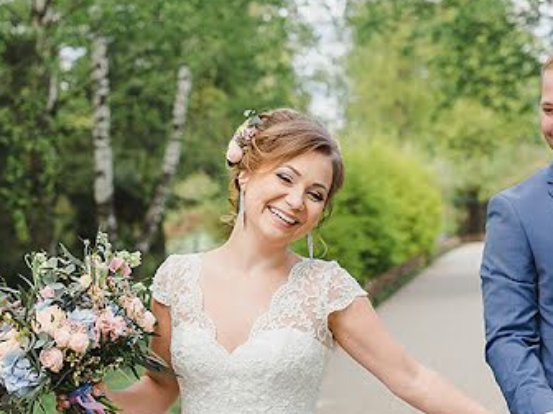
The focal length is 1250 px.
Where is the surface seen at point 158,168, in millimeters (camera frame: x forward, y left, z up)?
(25094, 2356, 772)

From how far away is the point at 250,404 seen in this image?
11.9 feet

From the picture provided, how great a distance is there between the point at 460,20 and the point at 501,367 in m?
22.2

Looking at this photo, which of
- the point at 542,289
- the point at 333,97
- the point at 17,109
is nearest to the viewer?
the point at 542,289

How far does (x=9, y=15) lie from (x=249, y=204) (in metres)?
13.9

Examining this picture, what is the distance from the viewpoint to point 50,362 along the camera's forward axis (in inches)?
129

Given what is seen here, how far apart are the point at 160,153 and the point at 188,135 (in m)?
0.67

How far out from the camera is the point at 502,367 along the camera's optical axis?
368 cm

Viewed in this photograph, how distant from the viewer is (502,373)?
3.69 metres

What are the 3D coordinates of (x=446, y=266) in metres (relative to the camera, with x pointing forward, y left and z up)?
(39.23, -5.34, -1.89)

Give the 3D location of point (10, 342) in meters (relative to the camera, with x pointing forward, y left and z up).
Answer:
(3.31, 0.70, -0.36)

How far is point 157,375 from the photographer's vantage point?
3854 mm

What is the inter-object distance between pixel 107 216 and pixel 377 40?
24201mm

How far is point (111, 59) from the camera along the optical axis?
67.0 feet

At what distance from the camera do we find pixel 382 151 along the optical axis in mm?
28899

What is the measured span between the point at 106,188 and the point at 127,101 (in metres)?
2.25

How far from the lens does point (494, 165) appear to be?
55577 mm

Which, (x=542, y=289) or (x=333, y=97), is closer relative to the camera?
(x=542, y=289)

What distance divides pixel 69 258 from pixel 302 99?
23.6 metres

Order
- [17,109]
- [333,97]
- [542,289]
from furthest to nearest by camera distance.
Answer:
[333,97], [17,109], [542,289]

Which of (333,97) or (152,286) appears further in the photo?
(333,97)

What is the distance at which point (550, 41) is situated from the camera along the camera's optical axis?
84.8ft
